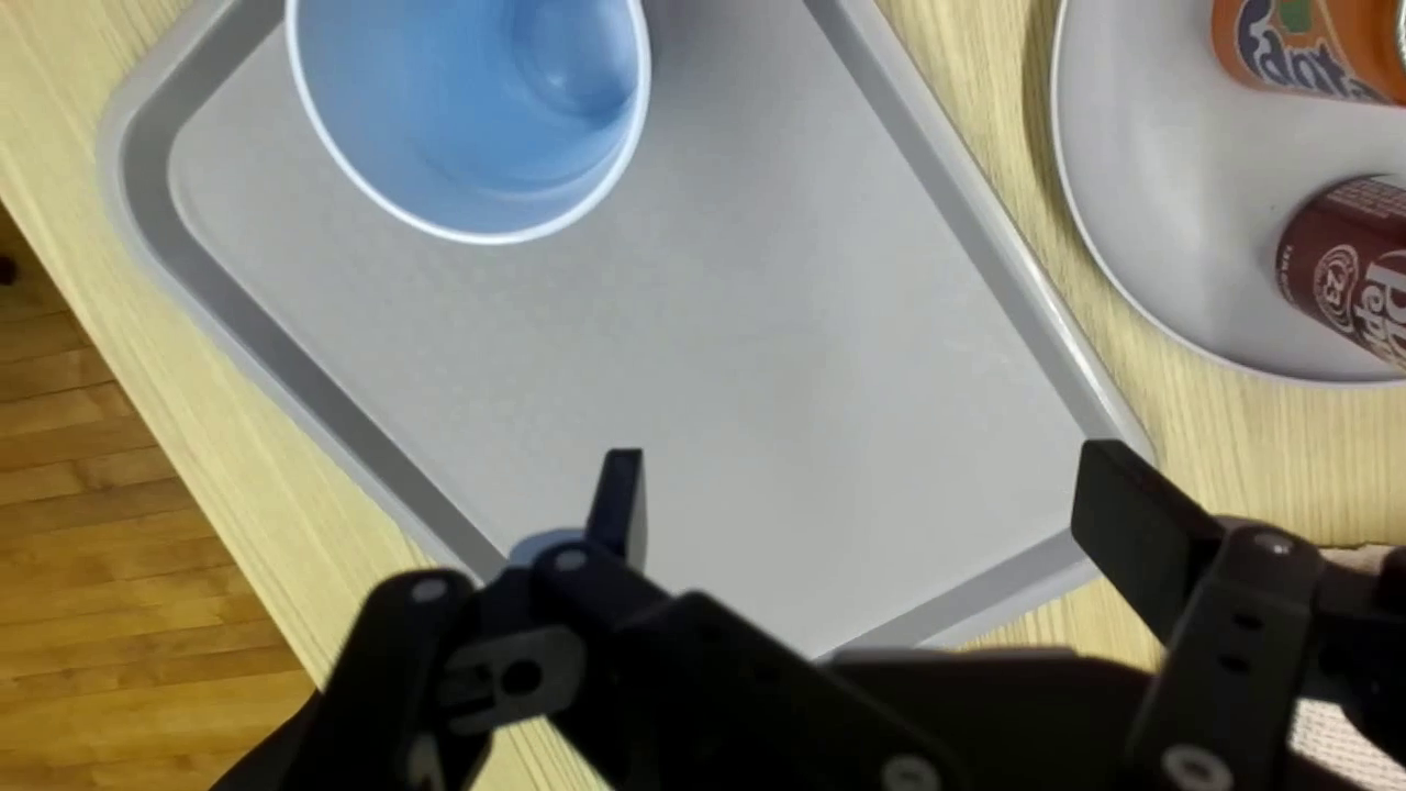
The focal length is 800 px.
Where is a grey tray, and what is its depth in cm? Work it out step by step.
Position in the image: (769, 361)
Edges: (208, 327), (1077, 327)
Size in pixels = 1077 - 208 = 869 px
True size: about 36.9 cm
Distance from the camera = focal length * true size / size in pixels = 800 * 36.9 / 869 = 34.0 cm
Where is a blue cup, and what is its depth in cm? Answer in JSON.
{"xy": [472, 122], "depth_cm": 26.7}
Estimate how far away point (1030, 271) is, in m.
0.313
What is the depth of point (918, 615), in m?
0.397
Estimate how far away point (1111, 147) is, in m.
0.303
